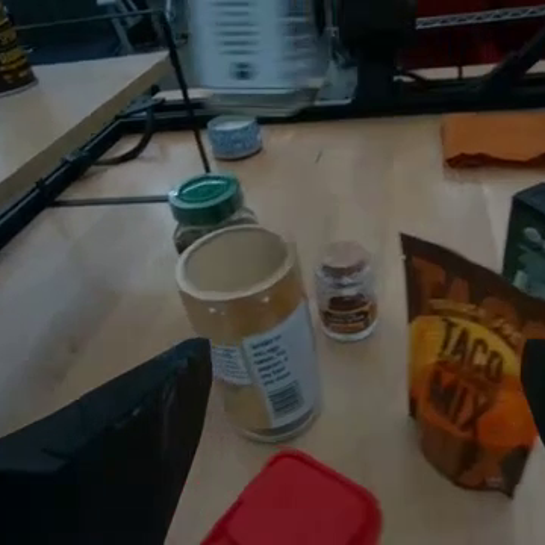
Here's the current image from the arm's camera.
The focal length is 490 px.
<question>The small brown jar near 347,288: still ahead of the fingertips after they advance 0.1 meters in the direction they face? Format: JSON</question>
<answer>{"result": true}</answer>
